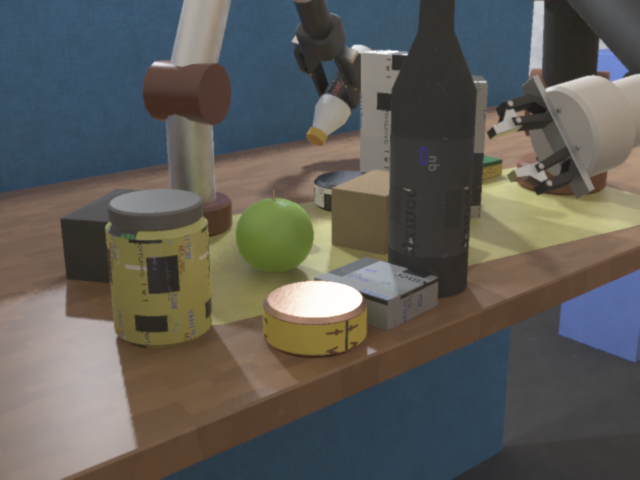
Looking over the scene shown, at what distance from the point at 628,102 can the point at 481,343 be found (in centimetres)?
137.5

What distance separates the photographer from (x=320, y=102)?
1287 mm

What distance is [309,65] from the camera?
1.244 m

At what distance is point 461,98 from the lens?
728mm

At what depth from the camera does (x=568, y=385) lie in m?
2.495

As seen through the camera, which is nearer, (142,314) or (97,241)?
(142,314)

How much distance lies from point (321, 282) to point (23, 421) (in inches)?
10.48

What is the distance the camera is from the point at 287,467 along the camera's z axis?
1.659m

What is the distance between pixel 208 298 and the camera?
0.698 metres

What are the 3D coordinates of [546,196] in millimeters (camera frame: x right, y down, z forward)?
(298, -57, 1114)

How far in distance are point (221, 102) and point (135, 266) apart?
333 millimetres

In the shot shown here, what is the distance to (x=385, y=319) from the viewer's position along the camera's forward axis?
710 millimetres

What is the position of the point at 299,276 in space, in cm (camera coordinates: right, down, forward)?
(-2.0, 3.6, 83.7)

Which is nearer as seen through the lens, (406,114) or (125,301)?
(125,301)

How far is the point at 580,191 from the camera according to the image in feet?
2.236

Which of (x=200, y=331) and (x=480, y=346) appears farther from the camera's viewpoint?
(x=480, y=346)

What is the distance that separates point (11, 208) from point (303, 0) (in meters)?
0.457

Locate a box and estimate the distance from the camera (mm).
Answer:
(387, 290), 725 mm
